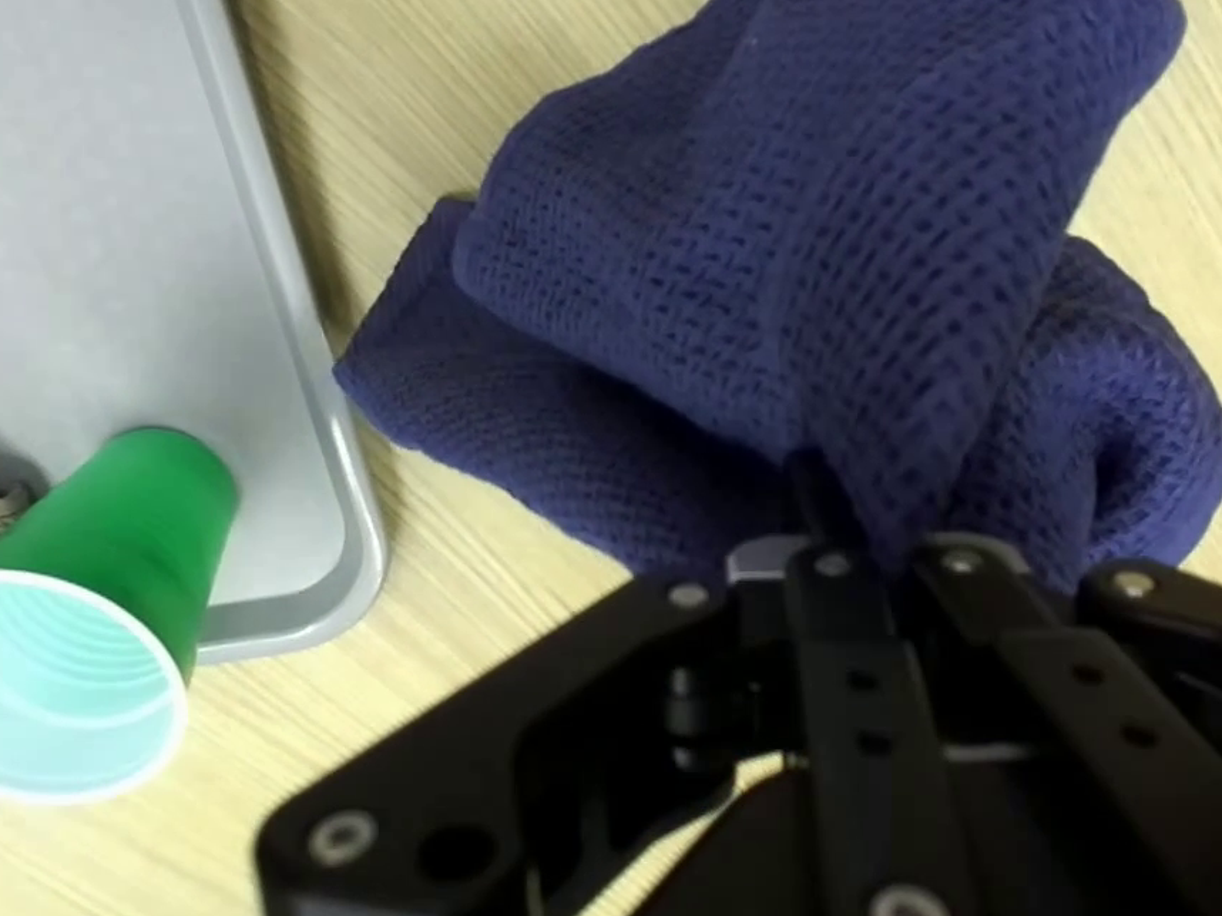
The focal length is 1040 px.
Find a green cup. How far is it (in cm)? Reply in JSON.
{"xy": [30, 656], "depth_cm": 36.7}
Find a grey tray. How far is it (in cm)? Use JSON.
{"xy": [10, 235], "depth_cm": 37.3}
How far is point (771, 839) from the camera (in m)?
0.09
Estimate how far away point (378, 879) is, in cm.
7.9
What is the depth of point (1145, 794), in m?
0.08
